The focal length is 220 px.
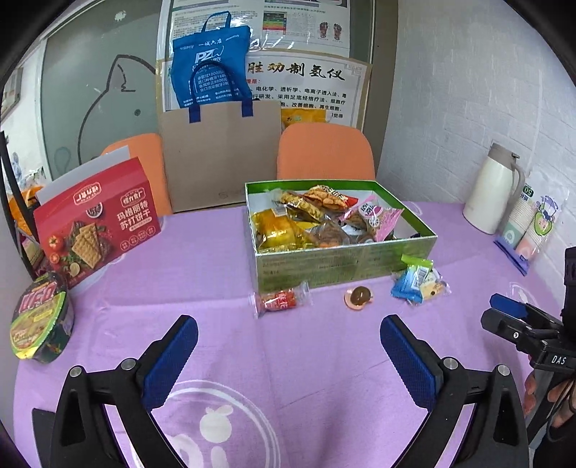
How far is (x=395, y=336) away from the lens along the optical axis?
89mm

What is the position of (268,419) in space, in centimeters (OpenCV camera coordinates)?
(-2.0, 15.5, 16.3)

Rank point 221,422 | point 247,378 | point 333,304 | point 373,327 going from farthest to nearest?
point 333,304
point 373,327
point 247,378
point 221,422

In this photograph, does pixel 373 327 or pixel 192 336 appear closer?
pixel 192 336

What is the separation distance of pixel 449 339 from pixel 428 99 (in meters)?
0.916

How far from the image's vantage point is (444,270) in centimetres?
33.0

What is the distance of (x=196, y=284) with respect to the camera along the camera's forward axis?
285 millimetres

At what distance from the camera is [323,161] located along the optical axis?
68.1 centimetres

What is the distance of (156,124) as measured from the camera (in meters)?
0.759

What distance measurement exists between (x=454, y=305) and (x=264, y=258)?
0.297 m

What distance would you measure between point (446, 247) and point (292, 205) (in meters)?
0.339

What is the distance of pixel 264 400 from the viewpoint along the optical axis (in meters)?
0.179

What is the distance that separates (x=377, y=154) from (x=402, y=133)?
215 mm

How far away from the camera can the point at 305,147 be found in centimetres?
65.4

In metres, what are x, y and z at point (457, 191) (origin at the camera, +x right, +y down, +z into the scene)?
(0.616, -0.226, 0.622)

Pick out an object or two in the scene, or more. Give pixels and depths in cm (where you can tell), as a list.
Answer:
- clear cookie pack (434, 286)
- round instant-noodle bowl (39, 324)
- white thermos jug (491, 189)
- small red wrapped candy (278, 301): 25.4 cm
- blue-and-green packet (412, 278): 26.7 cm
- upright red cracker box (97, 223)

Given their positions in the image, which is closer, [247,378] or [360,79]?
[247,378]

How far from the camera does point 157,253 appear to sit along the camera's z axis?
32.8 centimetres
